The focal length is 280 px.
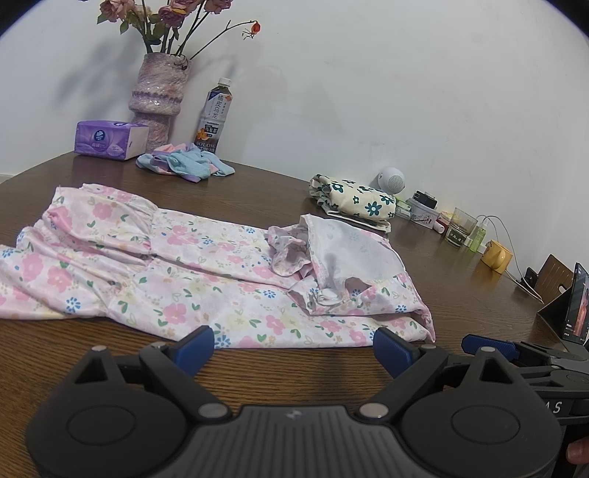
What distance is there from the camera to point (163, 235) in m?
0.215

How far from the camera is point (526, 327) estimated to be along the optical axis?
0.380m

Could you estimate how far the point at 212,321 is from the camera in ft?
0.549

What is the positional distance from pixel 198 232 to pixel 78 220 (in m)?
0.127

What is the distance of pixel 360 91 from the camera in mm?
648

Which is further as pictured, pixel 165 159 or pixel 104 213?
pixel 165 159

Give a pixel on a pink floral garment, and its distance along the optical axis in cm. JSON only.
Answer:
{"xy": [176, 272], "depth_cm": 19.3}

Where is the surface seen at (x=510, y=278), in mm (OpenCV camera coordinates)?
(711, 42, 695)

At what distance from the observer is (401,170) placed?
2.596ft

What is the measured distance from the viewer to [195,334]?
127 mm

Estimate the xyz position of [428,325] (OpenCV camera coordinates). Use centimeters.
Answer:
(12.3, 5.5, 22.8)

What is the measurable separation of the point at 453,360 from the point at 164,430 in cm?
9.5

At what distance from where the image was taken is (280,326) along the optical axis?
18.4 cm

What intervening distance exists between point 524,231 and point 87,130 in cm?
166.6

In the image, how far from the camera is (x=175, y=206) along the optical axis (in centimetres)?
31.9

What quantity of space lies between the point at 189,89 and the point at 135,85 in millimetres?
157

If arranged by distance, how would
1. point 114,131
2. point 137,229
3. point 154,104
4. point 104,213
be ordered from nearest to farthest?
1. point 104,213
2. point 137,229
3. point 114,131
4. point 154,104

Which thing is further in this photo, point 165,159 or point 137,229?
point 165,159

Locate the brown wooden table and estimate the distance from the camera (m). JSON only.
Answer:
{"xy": [257, 195], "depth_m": 0.469}
